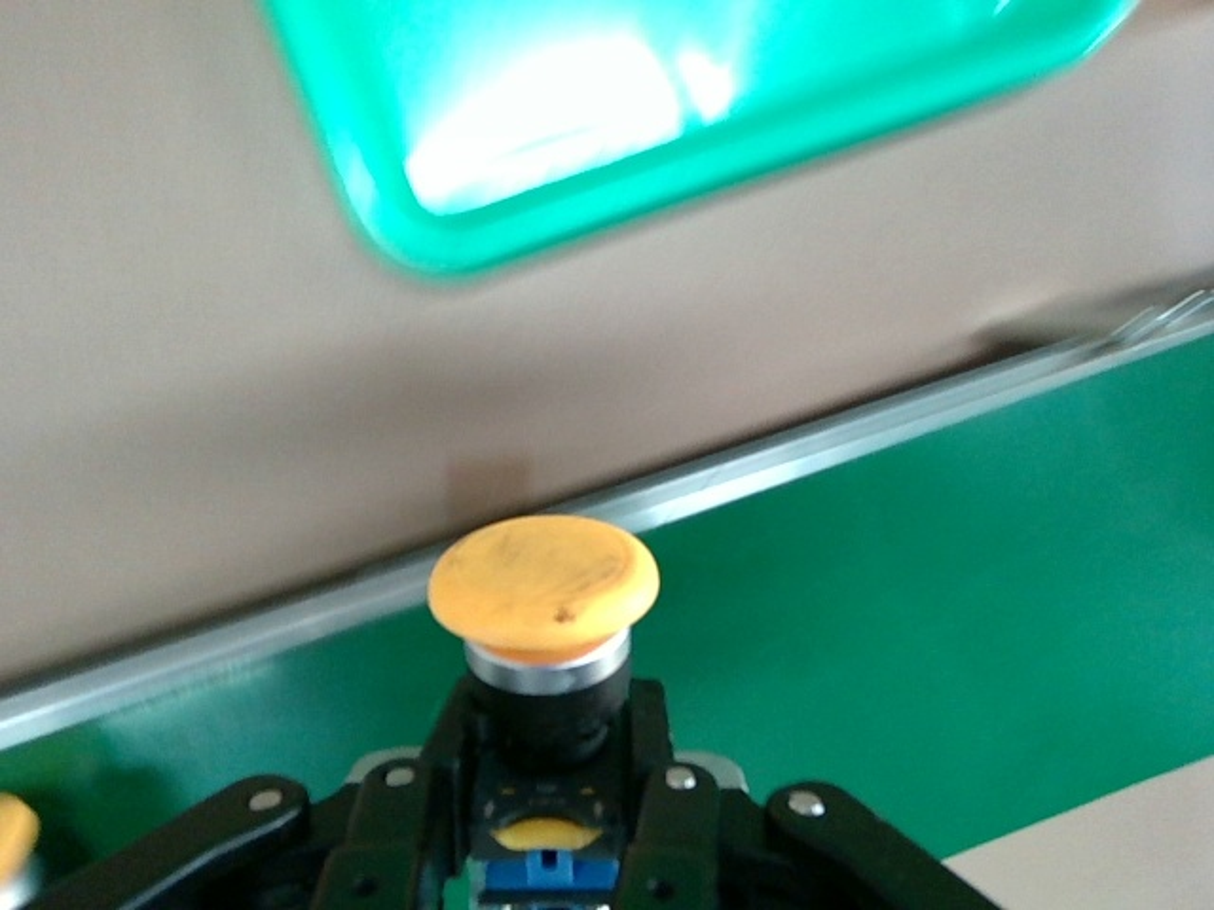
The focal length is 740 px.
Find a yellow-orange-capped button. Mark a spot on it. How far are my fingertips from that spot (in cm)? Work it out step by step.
Where the fingertips would meet: at (563, 725), depth ≈ 16.4 cm
Yellow-orange-capped button: at (537, 588), depth ≈ 12.6 cm
Forward = object depth − fingertip depth = 12.6 − 16.4 = -3.8 cm
Right of the fingertips ≈ -0.2 cm
Down from the fingertips ≈ -3.7 cm
Straight-line distance = √(forward² + right² + down²) = √((-3.8)² + (-0.2)² + (-3.7)²) = 5.3 cm
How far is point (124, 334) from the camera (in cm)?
22.9
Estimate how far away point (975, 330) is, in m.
0.273
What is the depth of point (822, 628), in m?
0.212
